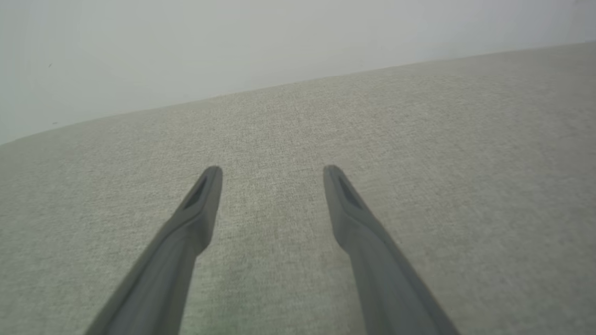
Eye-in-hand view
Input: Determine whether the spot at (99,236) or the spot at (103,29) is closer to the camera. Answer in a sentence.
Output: The spot at (99,236) is in front.
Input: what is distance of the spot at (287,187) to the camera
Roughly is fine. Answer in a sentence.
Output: That's 16 cm.
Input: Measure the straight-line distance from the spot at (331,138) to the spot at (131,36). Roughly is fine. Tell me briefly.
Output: Approximately 43 cm.
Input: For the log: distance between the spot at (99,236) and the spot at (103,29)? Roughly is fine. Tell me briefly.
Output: Around 43 cm, point to point.
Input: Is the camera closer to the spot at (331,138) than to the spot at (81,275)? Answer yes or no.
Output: no
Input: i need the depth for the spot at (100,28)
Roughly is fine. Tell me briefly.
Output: Somewhere near 39 cm.
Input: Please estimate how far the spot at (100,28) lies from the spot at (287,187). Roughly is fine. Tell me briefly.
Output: About 47 cm, straight-line.
